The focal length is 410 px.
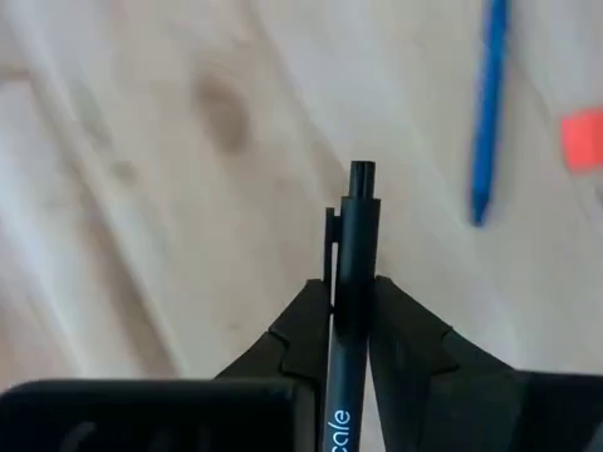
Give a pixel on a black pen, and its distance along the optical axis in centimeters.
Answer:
(351, 251), 10.0 centimeters

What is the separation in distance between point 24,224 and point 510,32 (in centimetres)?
22.2

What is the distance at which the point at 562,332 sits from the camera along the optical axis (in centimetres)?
15.4

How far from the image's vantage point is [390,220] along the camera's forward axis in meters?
0.163

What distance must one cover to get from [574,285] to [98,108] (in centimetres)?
21.0

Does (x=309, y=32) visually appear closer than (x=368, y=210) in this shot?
No

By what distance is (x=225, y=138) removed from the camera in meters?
0.172

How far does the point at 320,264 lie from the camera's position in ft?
0.549

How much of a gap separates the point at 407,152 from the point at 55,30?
0.163m

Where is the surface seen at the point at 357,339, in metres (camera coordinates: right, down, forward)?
(0.014, 0.028, 0.098)

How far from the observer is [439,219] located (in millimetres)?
160

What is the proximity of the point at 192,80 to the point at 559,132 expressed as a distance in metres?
0.149

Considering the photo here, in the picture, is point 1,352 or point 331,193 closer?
point 331,193

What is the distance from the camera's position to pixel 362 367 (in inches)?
3.89

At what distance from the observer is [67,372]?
18.4 centimetres

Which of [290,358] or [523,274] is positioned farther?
[523,274]

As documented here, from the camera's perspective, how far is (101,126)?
180 millimetres

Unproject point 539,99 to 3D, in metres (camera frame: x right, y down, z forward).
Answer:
(0.092, -0.049, 0.154)
